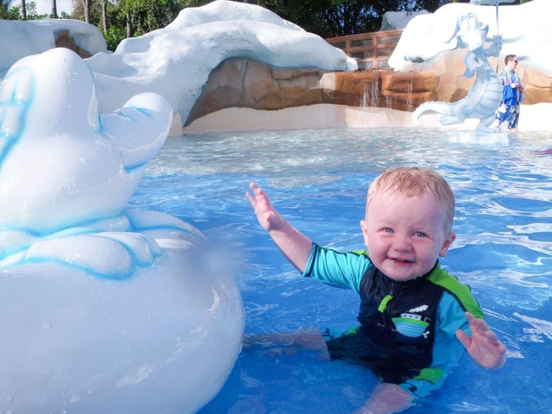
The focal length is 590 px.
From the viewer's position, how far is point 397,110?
1340cm

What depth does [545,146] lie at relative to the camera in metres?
8.23

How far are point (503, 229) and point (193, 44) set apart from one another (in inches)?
374

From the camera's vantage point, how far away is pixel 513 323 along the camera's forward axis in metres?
2.41

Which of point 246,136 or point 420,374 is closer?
point 420,374

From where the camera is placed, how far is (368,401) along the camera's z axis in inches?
67.4

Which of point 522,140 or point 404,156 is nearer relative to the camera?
point 404,156

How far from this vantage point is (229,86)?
13.1 meters

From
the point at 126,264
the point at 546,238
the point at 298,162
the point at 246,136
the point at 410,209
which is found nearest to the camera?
the point at 126,264

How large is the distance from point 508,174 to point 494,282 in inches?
130

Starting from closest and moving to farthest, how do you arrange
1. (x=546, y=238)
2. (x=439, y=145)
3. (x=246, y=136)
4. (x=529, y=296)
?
(x=529, y=296) → (x=546, y=238) → (x=439, y=145) → (x=246, y=136)

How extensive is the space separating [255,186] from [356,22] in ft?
79.1

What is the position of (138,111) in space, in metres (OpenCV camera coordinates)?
(-0.46, -0.32, 1.98)

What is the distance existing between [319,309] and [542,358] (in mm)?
930

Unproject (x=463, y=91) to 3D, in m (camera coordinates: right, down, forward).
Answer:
(4.10, -2.53, 12.89)

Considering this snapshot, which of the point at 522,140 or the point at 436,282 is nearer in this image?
the point at 436,282

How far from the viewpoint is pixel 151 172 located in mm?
6372

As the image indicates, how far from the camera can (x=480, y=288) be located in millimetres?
2830

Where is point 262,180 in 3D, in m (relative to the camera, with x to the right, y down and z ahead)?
(-0.13, -0.26, 5.79)

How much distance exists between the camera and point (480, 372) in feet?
6.44

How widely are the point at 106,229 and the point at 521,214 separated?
11.3 feet

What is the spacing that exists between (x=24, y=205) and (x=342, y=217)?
2983 millimetres

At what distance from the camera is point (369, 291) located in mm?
1944
